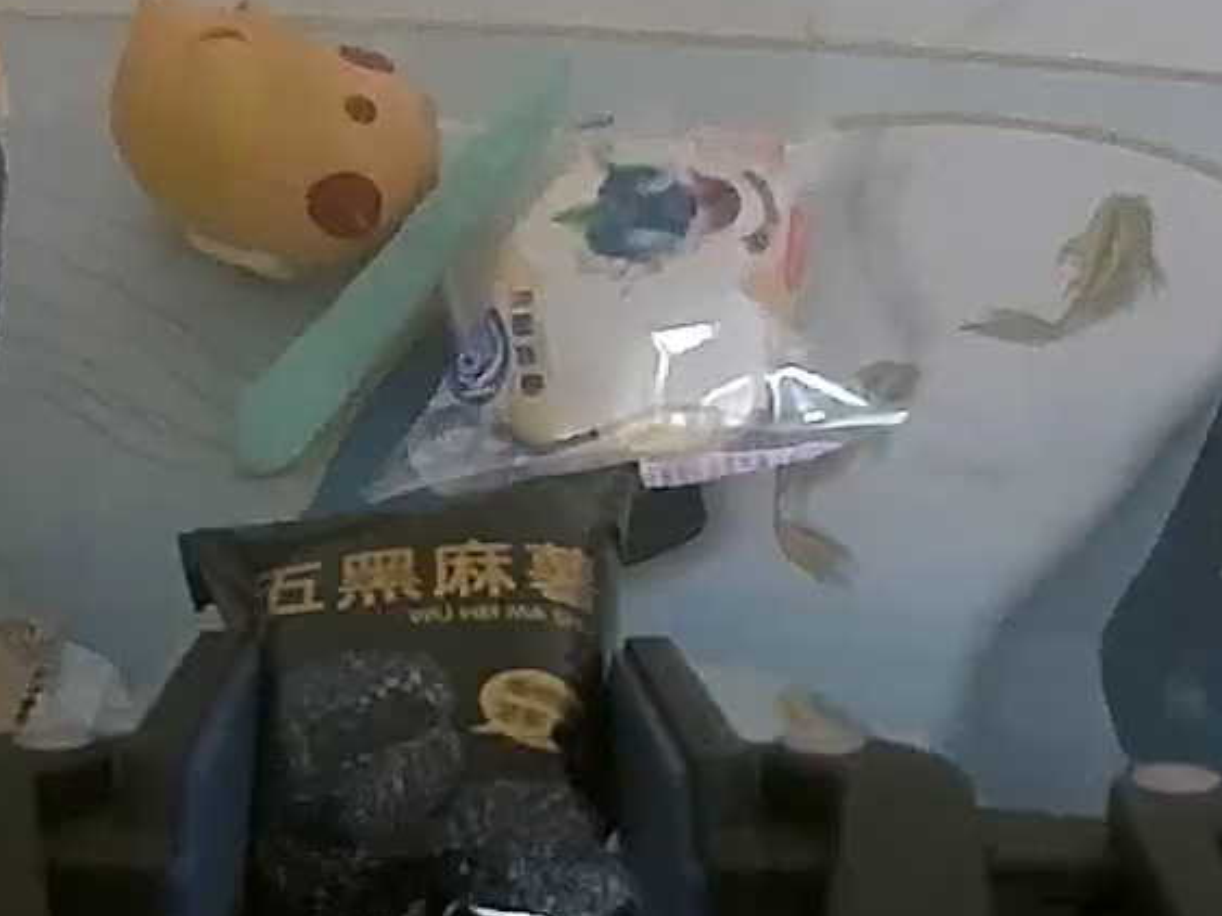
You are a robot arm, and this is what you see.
**Question:** If someone pokes the right side of the wrapped bun from the camera's perspective, does it slide farther or closer with respect to the yellow toy? Format: JSON
**Answer:** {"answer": "closer"}

**Question:** Does the right half of the photo contain less or more of the yellow toy than the left half? Format: JSON
**Answer:** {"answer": "less"}

